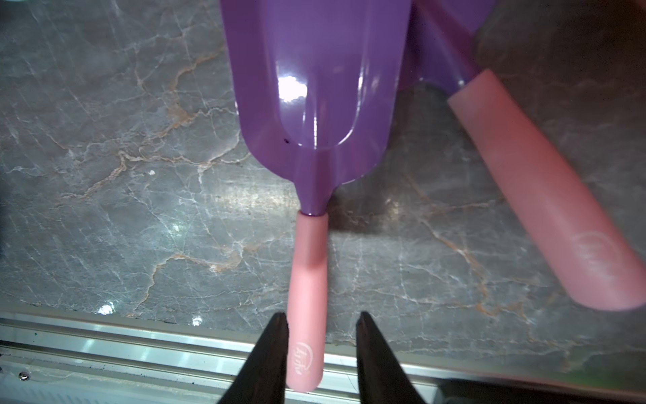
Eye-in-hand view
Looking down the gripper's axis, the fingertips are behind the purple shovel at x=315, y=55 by 1.9 inches.
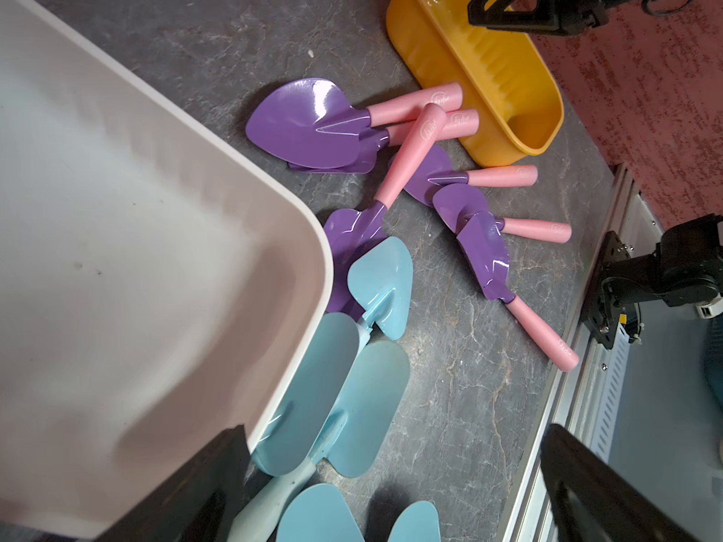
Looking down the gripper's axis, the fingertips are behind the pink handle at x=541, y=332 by 8.6 inches.
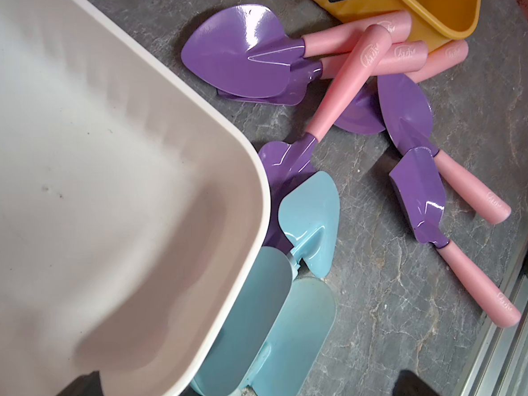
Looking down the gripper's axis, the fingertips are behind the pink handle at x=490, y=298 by 7.1 inches.
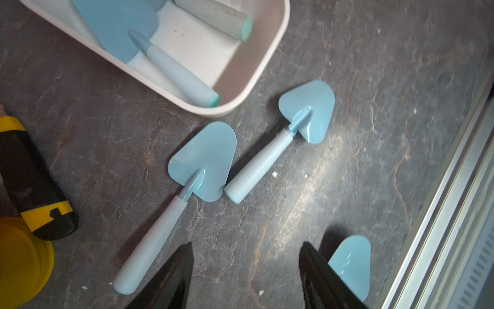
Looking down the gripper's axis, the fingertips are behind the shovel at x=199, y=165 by 4.9 inches.
